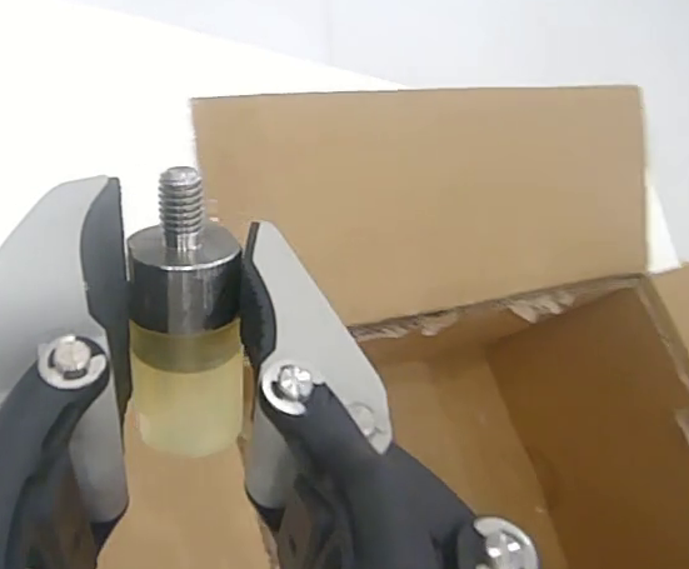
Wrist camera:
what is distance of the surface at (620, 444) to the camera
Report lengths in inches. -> 18.2 in.
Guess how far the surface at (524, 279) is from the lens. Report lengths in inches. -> 14.7 in.
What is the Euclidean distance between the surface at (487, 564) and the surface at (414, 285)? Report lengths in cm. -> 26.1 cm.
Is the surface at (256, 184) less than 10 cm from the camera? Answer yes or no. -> No.
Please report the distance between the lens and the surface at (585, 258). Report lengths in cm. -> 39.7 cm.
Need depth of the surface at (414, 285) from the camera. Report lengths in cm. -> 33.7 cm.
